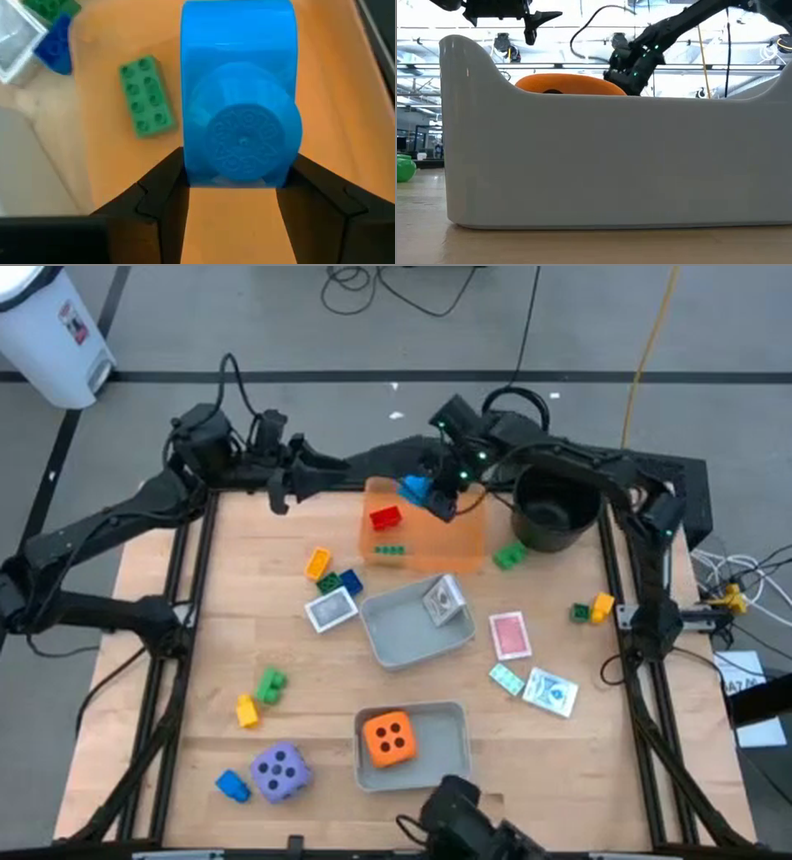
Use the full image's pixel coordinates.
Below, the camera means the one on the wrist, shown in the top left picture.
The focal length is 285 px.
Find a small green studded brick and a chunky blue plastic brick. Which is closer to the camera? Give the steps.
Small green studded brick: pixel (146, 95), depth ~ 23.1 cm
Chunky blue plastic brick: pixel (238, 88), depth ~ 7.1 cm
Compare the depths: 7.1 < 23.1
Closer: chunky blue plastic brick
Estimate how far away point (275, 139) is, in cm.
7.0
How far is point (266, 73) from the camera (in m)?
0.08
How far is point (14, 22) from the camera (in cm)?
27.6
